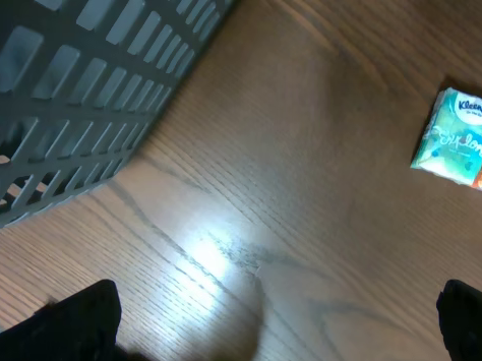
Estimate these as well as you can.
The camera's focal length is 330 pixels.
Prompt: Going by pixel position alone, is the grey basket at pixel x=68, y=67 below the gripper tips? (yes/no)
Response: No

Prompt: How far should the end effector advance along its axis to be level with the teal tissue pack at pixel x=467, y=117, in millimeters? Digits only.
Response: 208

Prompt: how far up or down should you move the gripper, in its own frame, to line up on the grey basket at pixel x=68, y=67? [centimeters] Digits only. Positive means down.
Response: -5.4

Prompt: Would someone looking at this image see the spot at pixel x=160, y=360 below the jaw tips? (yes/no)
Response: Yes

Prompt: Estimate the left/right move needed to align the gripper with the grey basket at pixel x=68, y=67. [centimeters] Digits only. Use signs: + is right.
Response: -9.5

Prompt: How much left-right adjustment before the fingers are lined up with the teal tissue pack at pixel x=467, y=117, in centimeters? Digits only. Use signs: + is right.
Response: 16.5

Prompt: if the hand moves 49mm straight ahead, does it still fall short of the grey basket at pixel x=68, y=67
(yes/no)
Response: Yes

